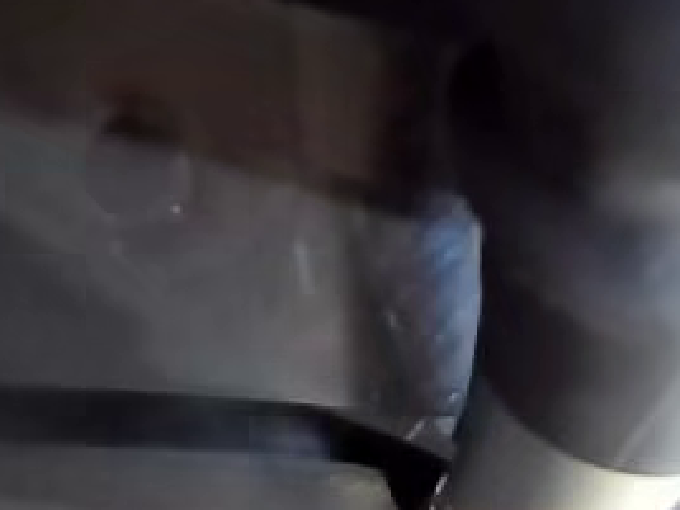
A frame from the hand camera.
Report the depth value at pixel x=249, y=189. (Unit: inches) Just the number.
3.3
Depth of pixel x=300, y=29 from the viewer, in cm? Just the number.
8.0
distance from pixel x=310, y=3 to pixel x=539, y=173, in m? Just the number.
0.040
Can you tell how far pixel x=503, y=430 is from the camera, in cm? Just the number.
6.2
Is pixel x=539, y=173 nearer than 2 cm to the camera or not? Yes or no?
no
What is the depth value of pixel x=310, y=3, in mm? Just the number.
79
